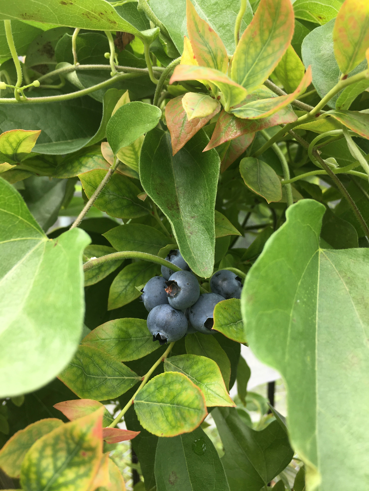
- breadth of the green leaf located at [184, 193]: 2.4 cm
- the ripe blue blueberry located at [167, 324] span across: 1.5 cm
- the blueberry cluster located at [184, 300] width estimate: 3.8 cm
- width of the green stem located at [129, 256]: 0.3 cm
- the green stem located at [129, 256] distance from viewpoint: 18.0 cm
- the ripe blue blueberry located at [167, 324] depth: 18.5 cm
